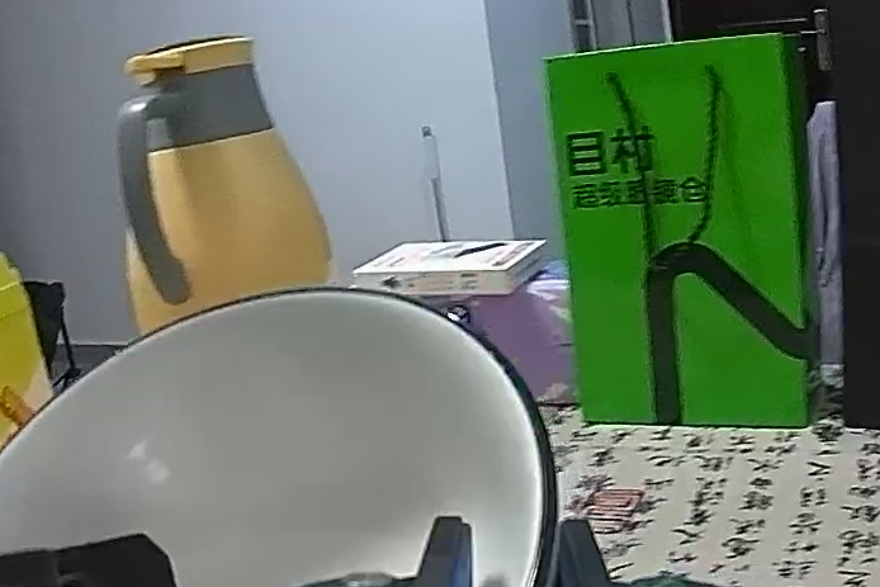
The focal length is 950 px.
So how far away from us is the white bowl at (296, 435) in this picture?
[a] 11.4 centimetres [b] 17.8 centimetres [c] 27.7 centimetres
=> [b]
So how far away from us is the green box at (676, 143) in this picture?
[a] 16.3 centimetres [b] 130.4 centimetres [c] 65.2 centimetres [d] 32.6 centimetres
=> [c]
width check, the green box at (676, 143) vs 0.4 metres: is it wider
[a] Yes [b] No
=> [b]
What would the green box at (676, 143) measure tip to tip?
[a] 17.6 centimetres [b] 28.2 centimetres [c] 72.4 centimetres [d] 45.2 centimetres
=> [b]
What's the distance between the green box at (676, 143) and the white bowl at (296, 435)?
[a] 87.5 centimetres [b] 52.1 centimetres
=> [b]
